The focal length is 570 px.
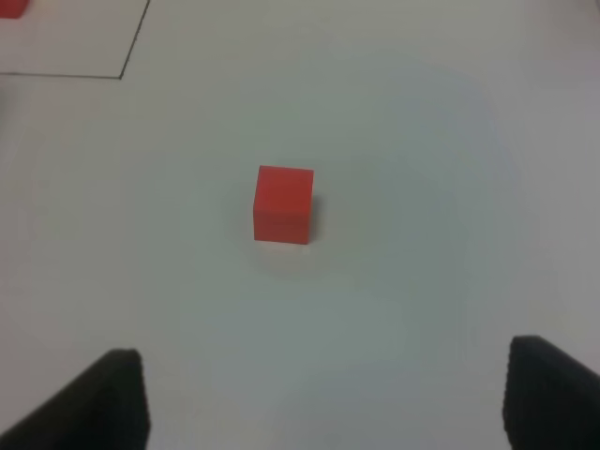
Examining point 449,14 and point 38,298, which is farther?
point 449,14

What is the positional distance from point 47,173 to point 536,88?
434mm

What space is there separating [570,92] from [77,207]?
17.44 inches

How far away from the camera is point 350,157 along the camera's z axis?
47.2 centimetres

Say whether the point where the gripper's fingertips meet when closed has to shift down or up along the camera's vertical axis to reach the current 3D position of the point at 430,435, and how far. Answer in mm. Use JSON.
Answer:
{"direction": "down", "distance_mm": 93}

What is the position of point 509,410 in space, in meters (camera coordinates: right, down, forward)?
(0.043, 0.038, 0.118)

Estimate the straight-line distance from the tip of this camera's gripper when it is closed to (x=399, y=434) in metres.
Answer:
0.24

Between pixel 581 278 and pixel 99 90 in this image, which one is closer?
pixel 581 278

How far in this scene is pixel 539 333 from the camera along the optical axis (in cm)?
38.2

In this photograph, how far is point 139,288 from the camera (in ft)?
1.28

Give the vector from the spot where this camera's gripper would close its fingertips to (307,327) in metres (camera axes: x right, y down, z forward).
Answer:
(0.001, 0.037, 0.257)

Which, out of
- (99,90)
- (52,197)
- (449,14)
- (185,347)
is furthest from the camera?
(449,14)

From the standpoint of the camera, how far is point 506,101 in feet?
1.71

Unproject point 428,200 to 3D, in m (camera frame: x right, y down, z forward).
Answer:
(0.099, -0.020, 0.448)

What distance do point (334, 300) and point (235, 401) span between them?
3.70 inches

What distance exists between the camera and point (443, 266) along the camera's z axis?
410 millimetres

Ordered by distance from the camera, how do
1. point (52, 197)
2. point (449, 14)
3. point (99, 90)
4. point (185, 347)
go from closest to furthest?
1. point (185, 347)
2. point (52, 197)
3. point (99, 90)
4. point (449, 14)

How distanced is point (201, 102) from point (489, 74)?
0.892 feet

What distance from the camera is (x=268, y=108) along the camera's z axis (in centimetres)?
50.5

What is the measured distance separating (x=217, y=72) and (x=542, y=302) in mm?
341

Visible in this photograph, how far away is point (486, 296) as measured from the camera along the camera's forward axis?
397mm

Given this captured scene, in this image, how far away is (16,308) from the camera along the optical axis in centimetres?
37.6

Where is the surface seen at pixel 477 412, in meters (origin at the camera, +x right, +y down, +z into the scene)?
(0.106, 0.113, 0.347)

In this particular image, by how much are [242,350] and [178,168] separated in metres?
0.17

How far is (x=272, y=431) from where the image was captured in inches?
13.19

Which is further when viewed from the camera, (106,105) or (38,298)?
(106,105)

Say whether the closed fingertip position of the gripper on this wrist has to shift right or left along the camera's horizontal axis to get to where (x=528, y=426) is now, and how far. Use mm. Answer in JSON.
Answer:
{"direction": "right", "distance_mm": 40}
